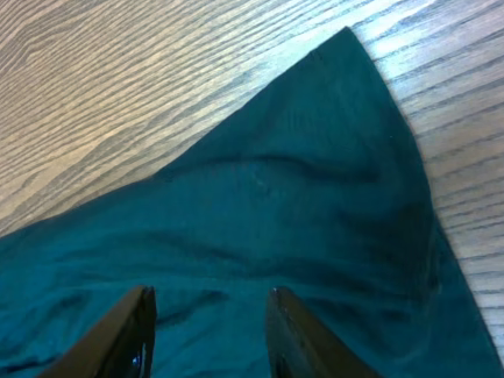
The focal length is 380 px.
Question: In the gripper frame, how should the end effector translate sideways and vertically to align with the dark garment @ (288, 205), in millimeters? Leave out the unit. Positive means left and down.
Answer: [-42, 32]

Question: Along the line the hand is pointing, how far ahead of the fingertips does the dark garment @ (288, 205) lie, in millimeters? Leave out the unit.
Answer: 105

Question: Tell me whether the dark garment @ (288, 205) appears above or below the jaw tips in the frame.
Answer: above

